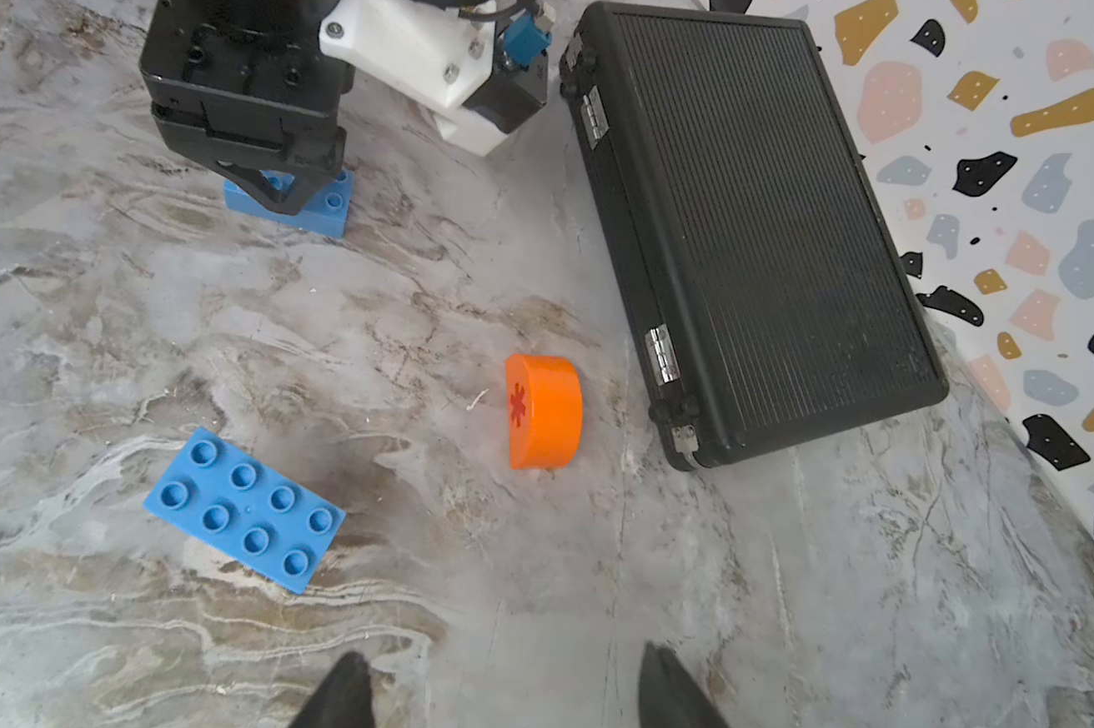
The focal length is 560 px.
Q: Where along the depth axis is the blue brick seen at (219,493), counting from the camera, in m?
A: 0.207 metres.
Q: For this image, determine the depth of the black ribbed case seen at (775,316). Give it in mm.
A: 353 millimetres.
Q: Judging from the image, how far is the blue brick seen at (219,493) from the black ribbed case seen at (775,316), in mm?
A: 318 millimetres.
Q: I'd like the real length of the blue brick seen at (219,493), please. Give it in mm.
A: 63 millimetres.
